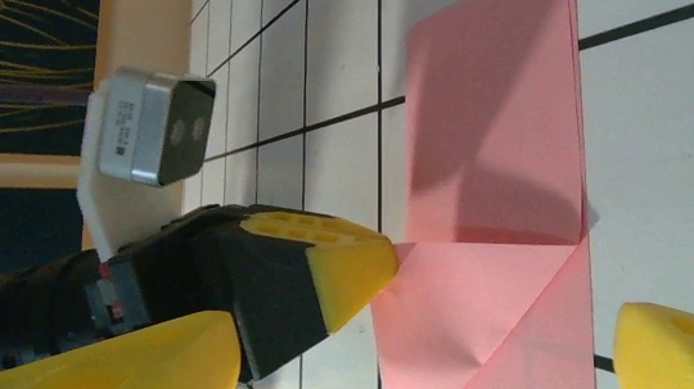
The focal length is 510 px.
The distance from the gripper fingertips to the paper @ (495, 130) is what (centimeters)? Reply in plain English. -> That's about 11.6 cm.
